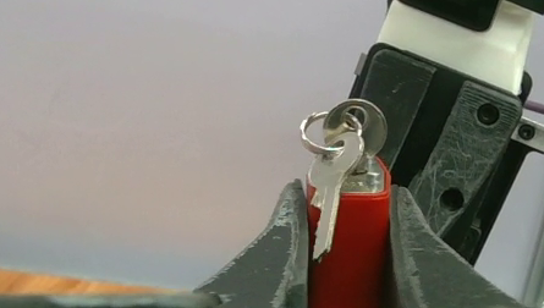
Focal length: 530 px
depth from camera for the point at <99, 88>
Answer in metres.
approximately 0.831 metres

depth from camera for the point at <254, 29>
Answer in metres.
approximately 0.756 metres

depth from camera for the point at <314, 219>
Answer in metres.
approximately 0.115 metres

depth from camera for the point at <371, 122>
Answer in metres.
approximately 0.119 metres

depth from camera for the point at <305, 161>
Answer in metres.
approximately 0.819 metres

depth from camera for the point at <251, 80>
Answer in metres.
approximately 0.785 metres

